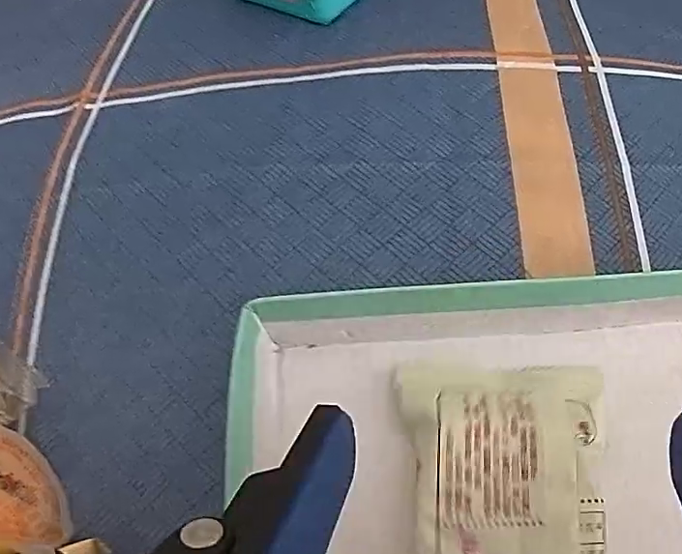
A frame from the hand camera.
From where the camera is, is the spot at pixel [185, 393] the more distant one compared to the spot at pixel [506, 68]? Answer yes or no.
No
Estimate the distance that separates the spot at pixel [583, 53] and the spot at pixel [236, 218]. Measure in mm. Roughly is fine.
169
distance camera the spot at pixel [583, 53]
Measure in mm. Roughly is fine.
242
If you stretched a string from the spot at pixel [185, 393] straight to the spot at pixel [661, 7], how long would it be in mm? Roughly is fine.
293
I want to know how far the spot at pixel [369, 1] is from the camera. Measure in mm. Roughly is fine.
284
Next, the distance between the spot at pixel [506, 68] and the spot at pixel [583, 307]. Measure in mm. Roughly is fine.
122
Report the depth value at the spot at pixel [661, 7]. Measure in mm. Roughly is fine.
260
